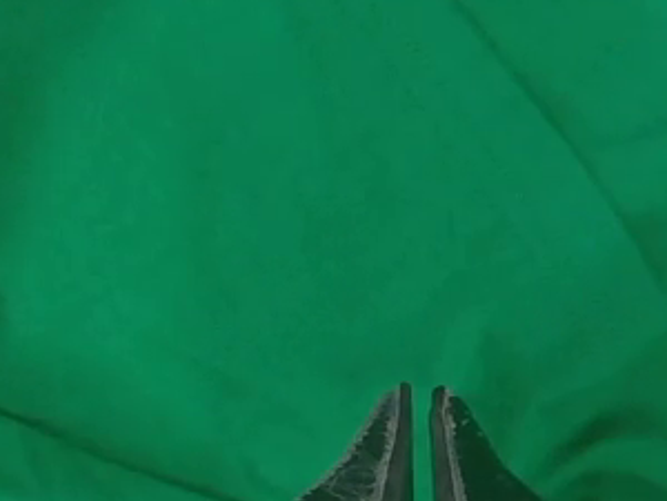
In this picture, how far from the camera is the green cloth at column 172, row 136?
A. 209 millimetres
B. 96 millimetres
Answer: A
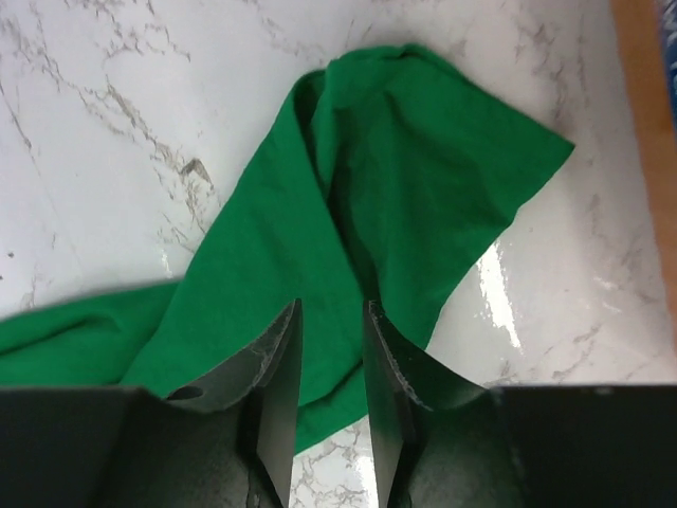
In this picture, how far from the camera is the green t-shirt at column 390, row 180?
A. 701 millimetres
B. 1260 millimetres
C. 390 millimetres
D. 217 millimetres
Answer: D
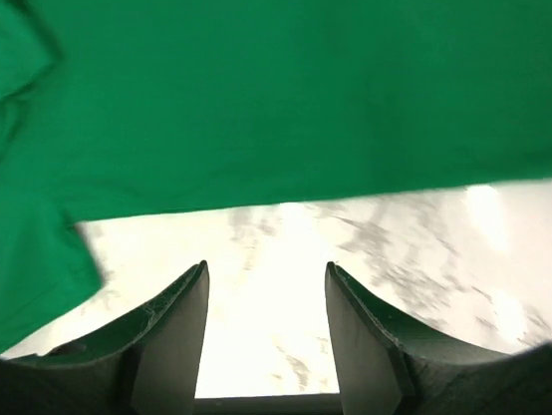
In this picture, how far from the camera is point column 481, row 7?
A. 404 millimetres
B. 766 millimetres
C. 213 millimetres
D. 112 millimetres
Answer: C
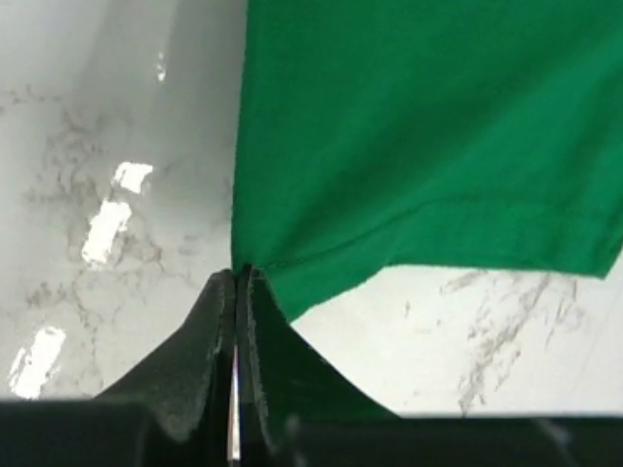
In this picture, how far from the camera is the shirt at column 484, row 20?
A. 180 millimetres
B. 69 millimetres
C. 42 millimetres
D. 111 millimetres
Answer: A
